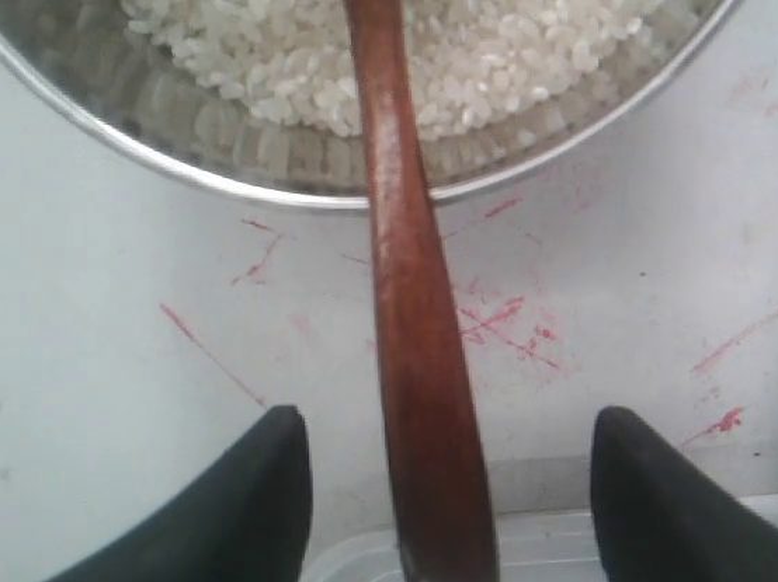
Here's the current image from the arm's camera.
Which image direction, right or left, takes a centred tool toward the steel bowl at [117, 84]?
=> left
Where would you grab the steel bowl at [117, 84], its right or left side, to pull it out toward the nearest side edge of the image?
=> left
